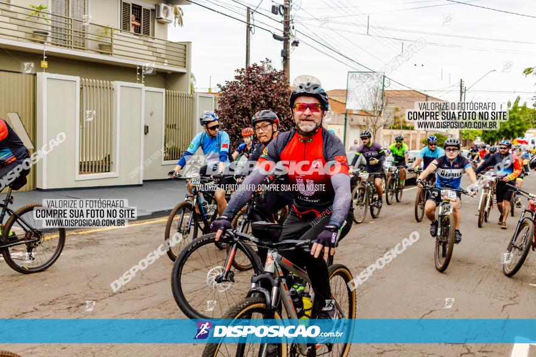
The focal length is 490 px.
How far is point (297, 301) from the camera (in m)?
3.492
